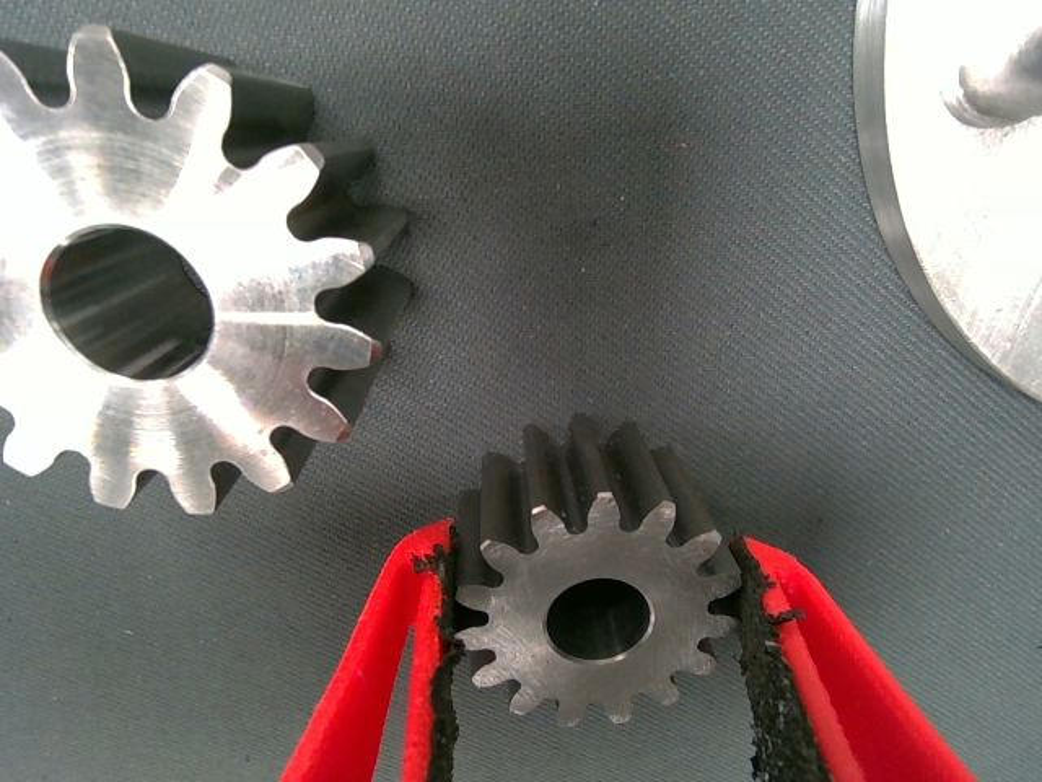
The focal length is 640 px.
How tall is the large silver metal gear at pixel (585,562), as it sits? 2.9 cm.
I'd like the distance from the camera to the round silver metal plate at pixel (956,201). 8.8 cm.
